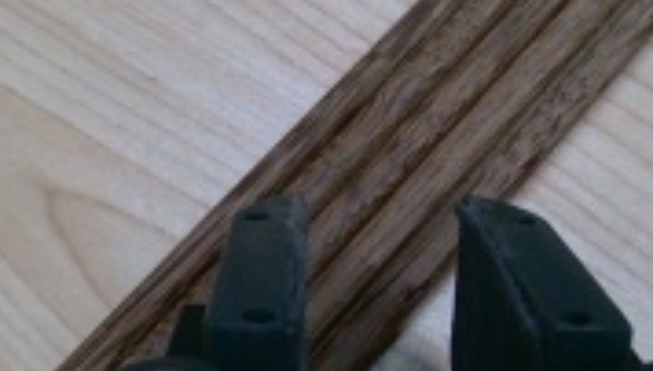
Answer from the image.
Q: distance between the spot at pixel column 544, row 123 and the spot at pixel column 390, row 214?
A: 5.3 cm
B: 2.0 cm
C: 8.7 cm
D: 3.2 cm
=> D
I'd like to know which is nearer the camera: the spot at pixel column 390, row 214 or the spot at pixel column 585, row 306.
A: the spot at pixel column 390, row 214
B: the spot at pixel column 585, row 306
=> B
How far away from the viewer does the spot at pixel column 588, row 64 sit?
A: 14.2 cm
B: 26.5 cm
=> A
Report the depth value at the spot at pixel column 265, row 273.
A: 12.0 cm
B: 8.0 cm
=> B
